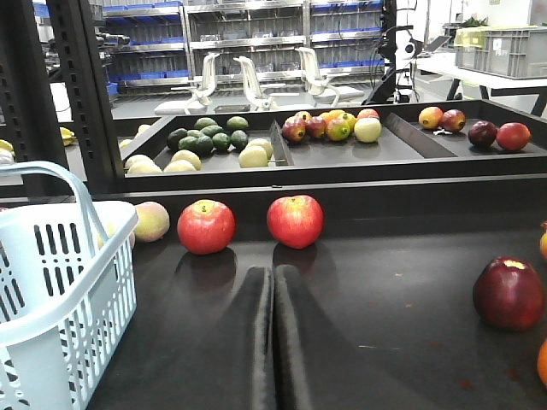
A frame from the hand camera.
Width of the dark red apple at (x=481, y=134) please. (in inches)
2.8 inches
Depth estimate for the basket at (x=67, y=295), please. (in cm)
36.8 centimeters
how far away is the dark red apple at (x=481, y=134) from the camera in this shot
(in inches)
46.4 inches
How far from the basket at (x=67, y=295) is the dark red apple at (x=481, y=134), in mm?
1138 millimeters
